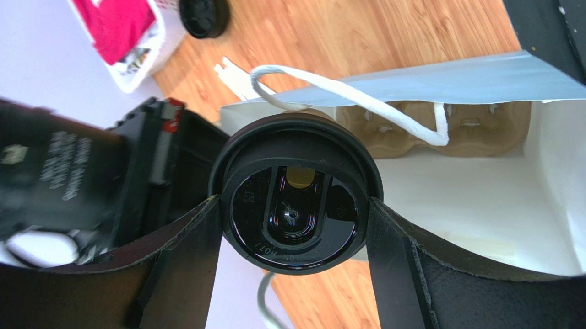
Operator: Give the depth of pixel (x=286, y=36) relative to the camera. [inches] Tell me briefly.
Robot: Estimated at 19.5 inches.
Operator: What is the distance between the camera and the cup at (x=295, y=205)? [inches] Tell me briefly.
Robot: Roughly 5.6 inches from the viewpoint.
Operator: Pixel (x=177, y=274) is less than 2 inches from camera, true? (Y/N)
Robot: N.
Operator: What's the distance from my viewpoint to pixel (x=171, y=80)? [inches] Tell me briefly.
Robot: 28.9 inches, roughly.
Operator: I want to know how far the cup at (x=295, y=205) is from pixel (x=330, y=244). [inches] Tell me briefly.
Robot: Best guess: 1.0 inches.
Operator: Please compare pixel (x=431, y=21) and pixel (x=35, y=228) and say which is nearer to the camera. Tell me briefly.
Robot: Pixel (x=35, y=228), I think.
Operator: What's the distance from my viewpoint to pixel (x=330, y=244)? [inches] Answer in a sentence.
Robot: I'd say 5.6 inches.
